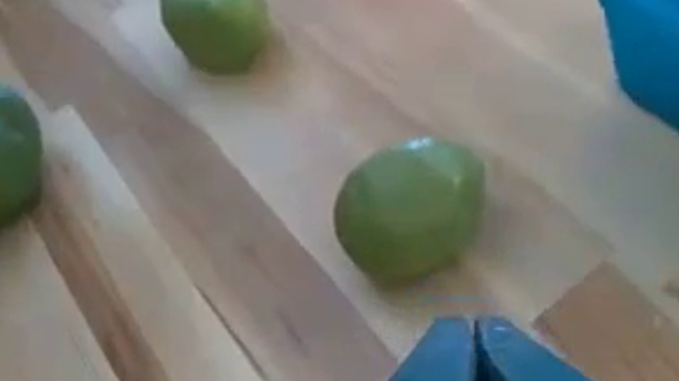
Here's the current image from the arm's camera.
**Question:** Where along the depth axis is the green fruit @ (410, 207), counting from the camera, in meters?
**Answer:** 0.262 meters

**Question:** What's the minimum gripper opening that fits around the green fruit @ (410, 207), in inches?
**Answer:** 2.3 inches

